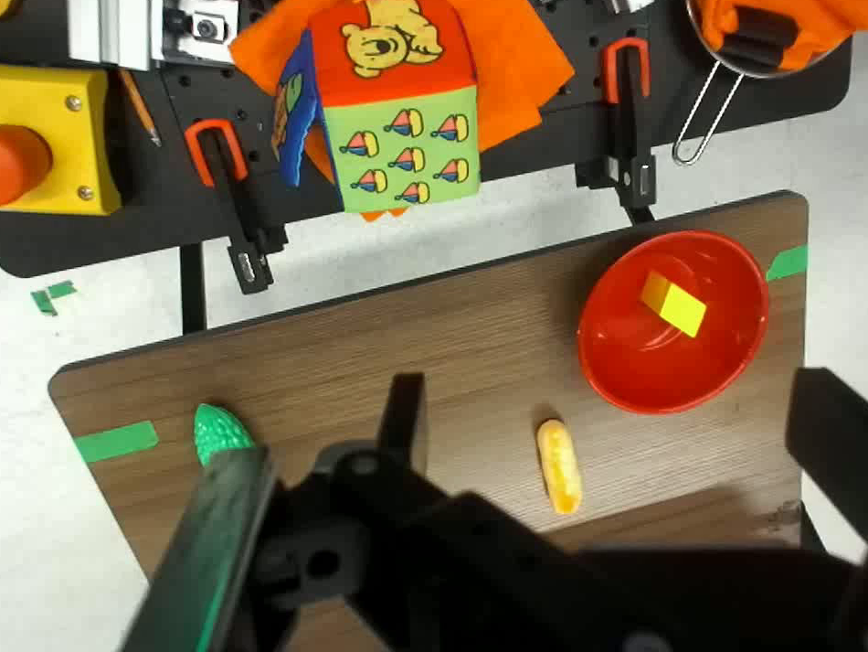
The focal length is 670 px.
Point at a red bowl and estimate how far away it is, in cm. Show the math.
Location: (669, 373)
Edge pixels: (673, 232), (673, 412)
Size in pixels = 412 − 232 = 180 px
True size ≈ 15.8 cm
Depth = focal length × true size ÷ size in pixels = 670 × 15.8 ÷ 180 = 58.8 cm
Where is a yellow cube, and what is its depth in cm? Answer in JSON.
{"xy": [673, 305], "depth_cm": 55.8}
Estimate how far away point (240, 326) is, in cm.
53.6
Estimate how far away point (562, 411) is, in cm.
62.1
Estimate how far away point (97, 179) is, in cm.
40.2
